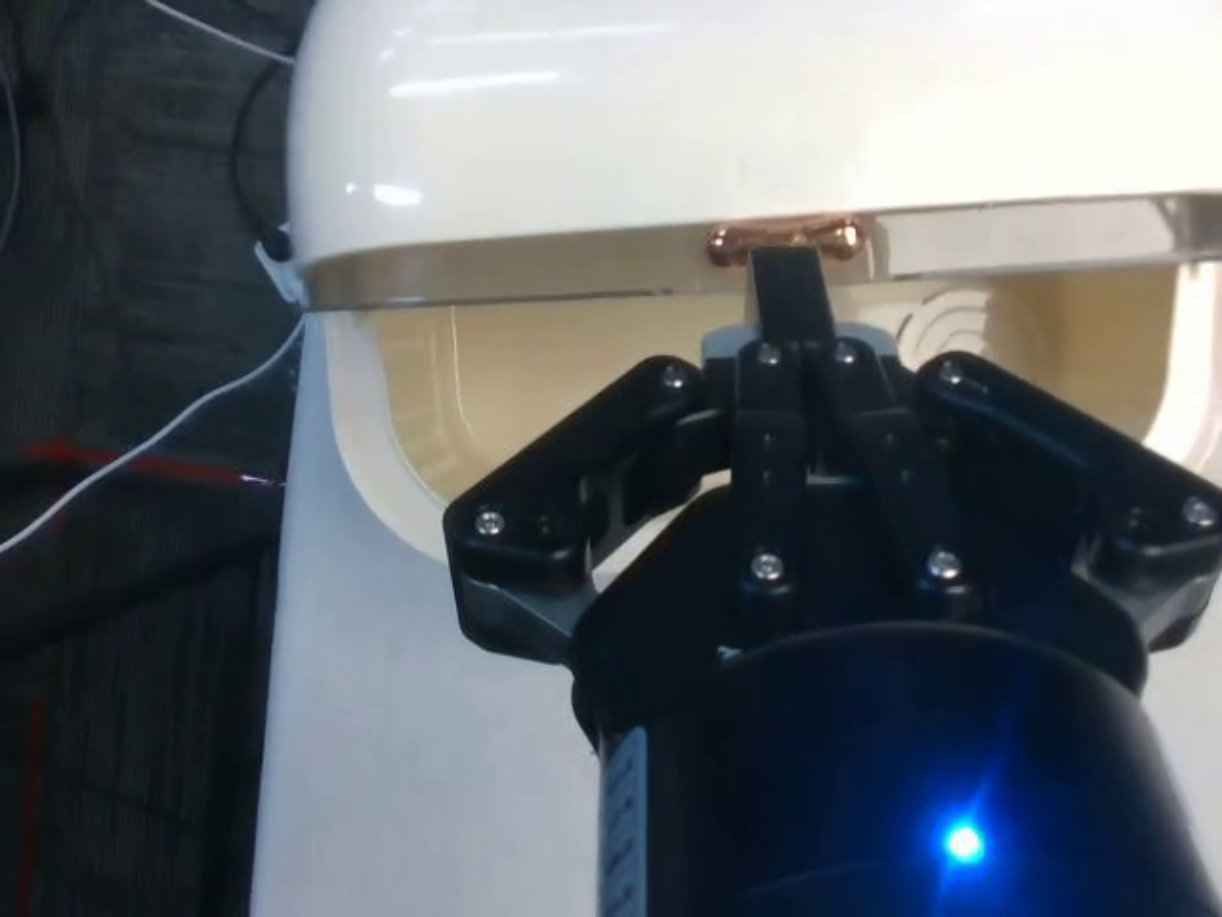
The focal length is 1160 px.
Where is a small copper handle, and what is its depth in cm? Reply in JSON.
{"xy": [837, 237], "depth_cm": 32.2}
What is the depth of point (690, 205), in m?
0.324
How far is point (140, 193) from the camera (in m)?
1.436
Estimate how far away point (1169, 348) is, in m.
0.439
